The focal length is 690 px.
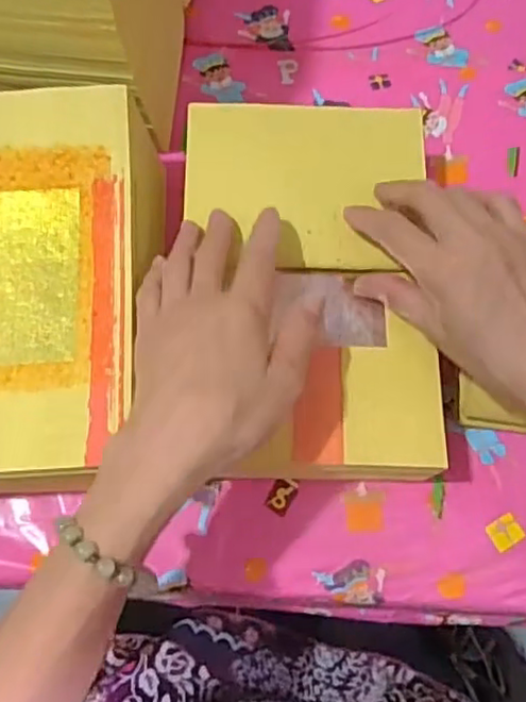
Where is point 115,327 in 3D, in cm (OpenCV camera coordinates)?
(-8.3, -1.4, 38.8)

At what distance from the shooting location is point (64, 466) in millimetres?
361

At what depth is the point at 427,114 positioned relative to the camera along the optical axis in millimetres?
526

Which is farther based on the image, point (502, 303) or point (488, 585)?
point (488, 585)

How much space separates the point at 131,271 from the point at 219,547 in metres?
0.179

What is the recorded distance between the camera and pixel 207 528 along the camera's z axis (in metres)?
0.440

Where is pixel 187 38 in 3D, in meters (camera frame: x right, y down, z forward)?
(-0.060, -0.249, 0.534)

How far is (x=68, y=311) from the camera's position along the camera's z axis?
39.2 cm

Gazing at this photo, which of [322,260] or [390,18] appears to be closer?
[322,260]

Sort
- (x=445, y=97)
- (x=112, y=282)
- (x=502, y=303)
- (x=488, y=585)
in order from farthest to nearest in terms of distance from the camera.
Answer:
(x=445, y=97) > (x=488, y=585) > (x=112, y=282) > (x=502, y=303)

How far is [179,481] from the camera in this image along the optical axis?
304mm

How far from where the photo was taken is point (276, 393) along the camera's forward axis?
0.326 m

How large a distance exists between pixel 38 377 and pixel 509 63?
444 mm

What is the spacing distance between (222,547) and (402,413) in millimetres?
141

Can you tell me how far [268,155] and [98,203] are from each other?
114 millimetres

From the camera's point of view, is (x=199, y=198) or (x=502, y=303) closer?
(x=502, y=303)

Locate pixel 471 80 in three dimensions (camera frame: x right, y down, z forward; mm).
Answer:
(168, -219, 541)

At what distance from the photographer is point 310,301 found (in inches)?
14.44

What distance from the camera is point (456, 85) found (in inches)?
21.23

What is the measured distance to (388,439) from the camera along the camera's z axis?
0.393 meters

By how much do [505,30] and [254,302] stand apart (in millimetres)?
382

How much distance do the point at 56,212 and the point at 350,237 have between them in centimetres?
17.7

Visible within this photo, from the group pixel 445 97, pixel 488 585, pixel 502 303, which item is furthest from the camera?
pixel 445 97
